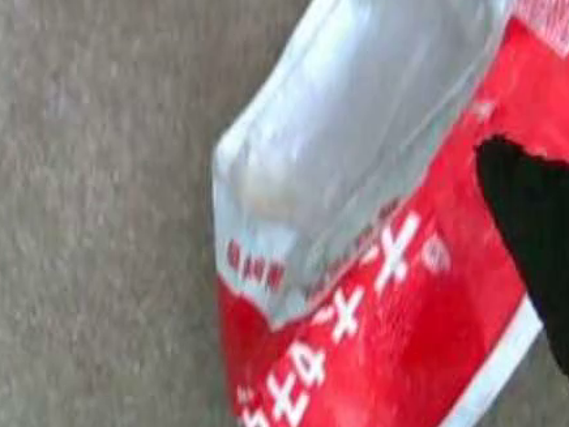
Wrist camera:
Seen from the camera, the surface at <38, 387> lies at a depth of 23.2 centimeters.
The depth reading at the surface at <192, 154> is 22.6 centimeters.
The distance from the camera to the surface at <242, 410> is 20.8 centimeters.
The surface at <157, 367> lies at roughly 22.8 centimeters from the camera.
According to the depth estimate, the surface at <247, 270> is 20.2 centimeters from the camera.
